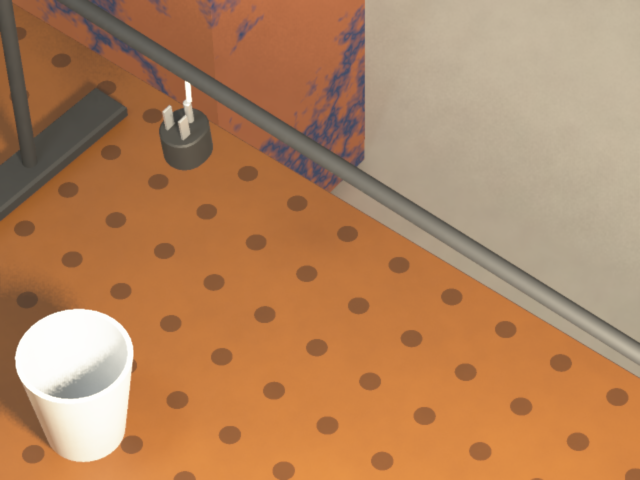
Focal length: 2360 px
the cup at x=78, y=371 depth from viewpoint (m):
1.47
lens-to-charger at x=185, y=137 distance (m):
1.41
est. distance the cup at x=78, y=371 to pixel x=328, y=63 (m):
1.22
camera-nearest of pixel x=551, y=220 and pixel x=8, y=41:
pixel x=8, y=41
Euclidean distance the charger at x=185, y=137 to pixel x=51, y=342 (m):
0.15
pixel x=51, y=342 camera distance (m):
1.44
